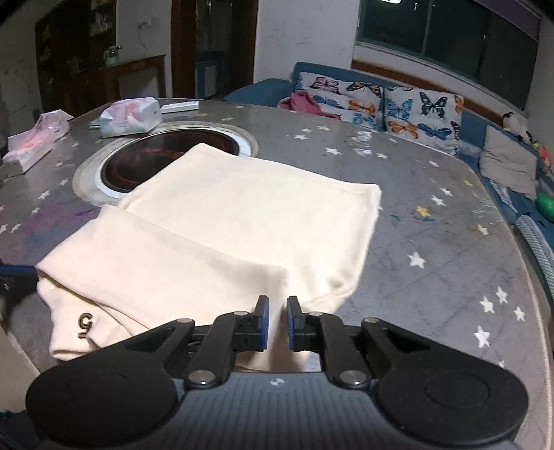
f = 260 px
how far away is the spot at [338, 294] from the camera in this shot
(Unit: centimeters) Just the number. 18.8
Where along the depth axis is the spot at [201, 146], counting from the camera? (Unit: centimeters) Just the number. 36.3
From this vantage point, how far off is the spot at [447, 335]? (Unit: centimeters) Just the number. 17.5
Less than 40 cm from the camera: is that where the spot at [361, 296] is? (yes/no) yes
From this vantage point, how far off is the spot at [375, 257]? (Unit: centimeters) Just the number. 23.7
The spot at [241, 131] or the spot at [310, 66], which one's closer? spot at [241, 131]
